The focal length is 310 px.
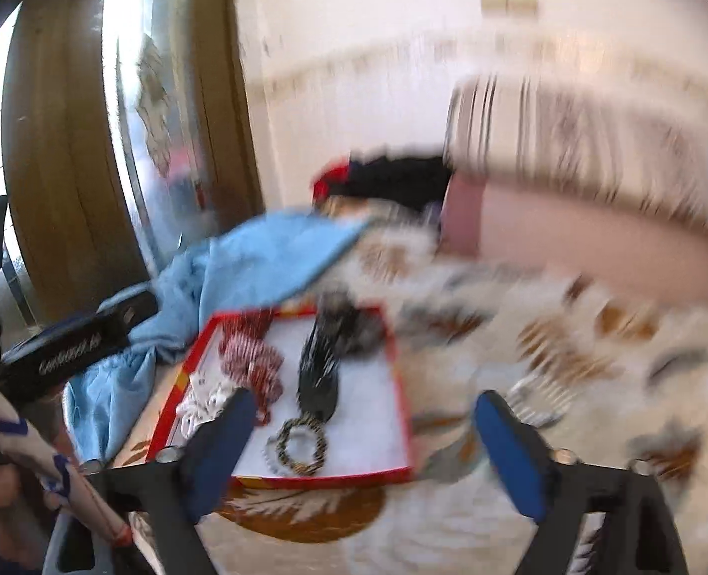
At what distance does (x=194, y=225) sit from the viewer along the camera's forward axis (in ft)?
3.46

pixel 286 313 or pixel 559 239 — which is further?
pixel 559 239

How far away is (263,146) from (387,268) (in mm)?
951

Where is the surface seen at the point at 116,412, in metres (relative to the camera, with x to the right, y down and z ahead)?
(-0.300, 0.148, 0.275)

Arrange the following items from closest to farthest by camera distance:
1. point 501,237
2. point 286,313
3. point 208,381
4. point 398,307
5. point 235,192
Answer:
point 208,381, point 286,313, point 398,307, point 501,237, point 235,192

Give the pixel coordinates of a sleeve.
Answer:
[35, 442]

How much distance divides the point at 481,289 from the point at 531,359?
18.7 centimetres

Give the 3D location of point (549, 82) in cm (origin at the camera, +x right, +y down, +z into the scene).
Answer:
(52.3, -57.9, 57.2)

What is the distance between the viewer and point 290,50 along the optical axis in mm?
951

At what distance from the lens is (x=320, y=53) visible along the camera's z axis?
2.951 ft

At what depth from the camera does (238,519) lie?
7.60 inches

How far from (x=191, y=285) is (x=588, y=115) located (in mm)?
904

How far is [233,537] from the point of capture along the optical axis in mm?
177

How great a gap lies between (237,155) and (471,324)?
1139mm

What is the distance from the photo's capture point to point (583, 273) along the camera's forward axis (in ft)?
1.65

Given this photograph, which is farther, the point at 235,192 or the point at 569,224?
the point at 235,192

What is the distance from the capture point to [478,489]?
8.12 inches

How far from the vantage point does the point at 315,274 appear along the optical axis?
578mm
